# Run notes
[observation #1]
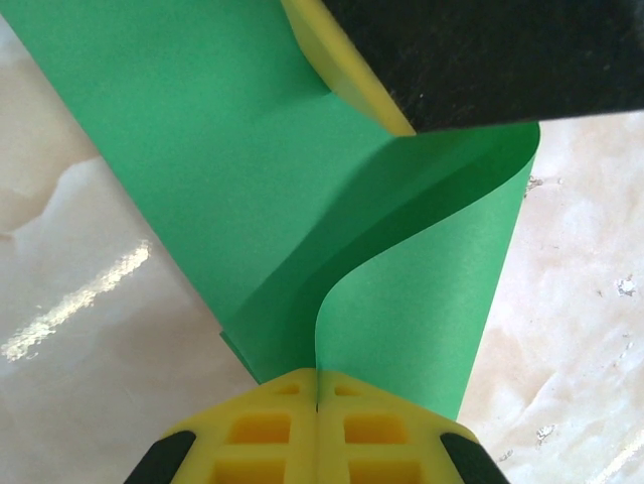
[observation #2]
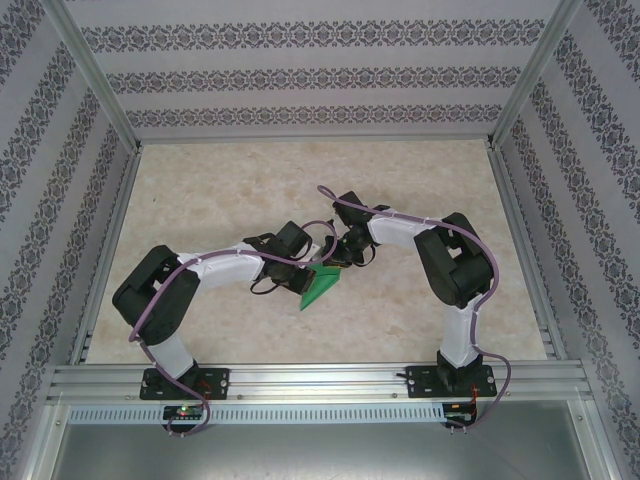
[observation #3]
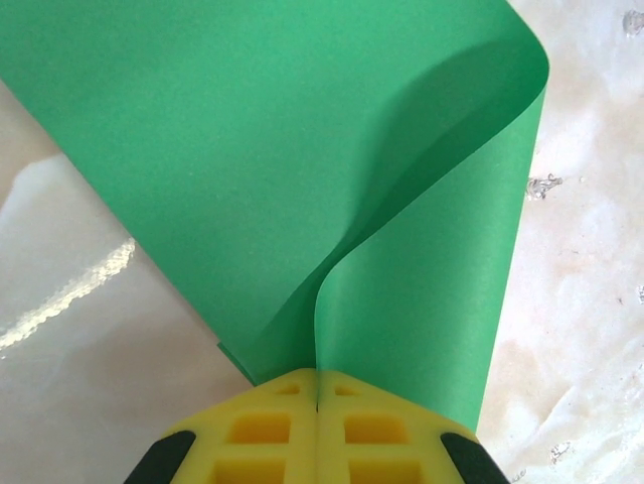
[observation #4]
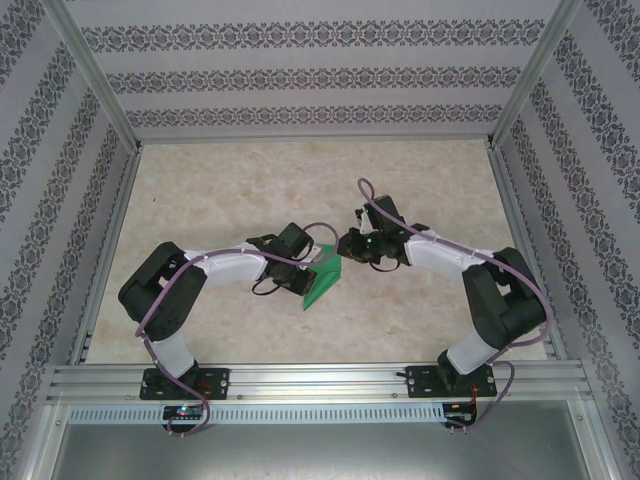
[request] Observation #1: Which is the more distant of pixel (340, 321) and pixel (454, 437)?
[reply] pixel (340, 321)
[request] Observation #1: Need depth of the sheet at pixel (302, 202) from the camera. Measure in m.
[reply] 0.098
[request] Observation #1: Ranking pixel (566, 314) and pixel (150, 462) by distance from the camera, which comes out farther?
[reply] pixel (566, 314)
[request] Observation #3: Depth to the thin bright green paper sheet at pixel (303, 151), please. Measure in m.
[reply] 0.086
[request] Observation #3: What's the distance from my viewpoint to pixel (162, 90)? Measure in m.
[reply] 0.076
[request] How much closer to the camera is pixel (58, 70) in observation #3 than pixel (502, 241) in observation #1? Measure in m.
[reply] 0.034
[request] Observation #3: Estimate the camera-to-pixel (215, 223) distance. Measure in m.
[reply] 0.082
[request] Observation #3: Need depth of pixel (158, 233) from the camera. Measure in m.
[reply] 0.079
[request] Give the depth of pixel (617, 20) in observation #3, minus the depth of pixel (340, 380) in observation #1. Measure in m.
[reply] 0.020
